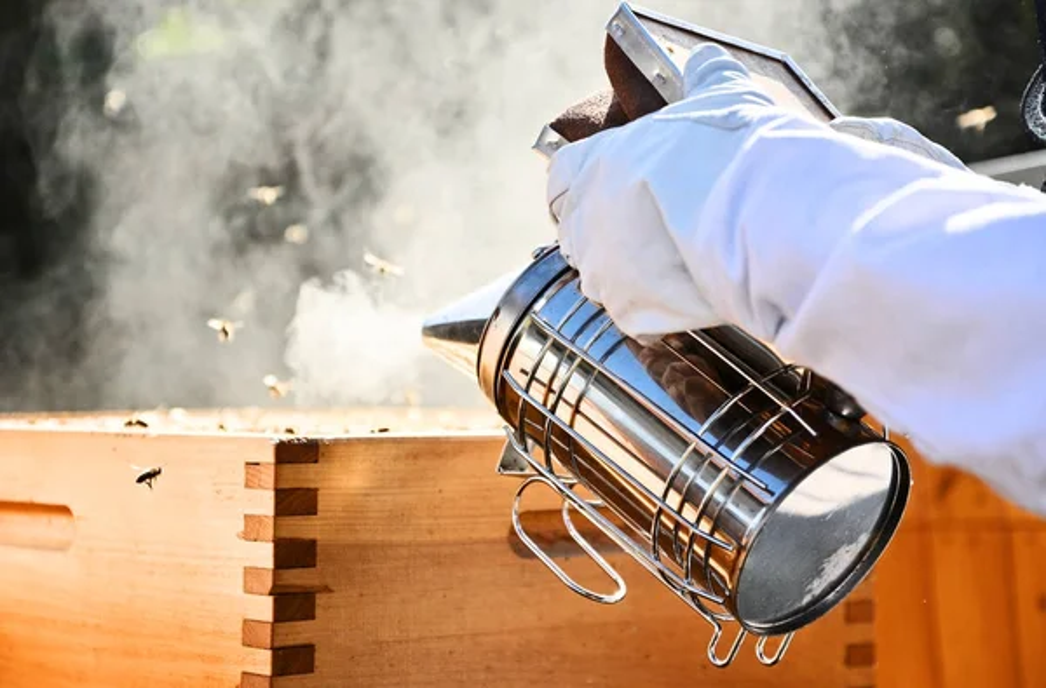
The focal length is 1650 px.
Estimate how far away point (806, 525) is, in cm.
72.9
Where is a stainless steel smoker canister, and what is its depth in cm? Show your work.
Position in the image: (682, 453)
Endpoints: (445, 310), (870, 568)
Size in pixels = √((870 − 445)² + (568 − 310)²) = 497 px
Actual size ≈ 22.0 cm
Distance from the camera = focal length × actual size / size in pixels = 1650 × 22.0 / 497 = 73.0 cm
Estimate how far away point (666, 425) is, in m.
0.72
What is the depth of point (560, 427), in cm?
75.9
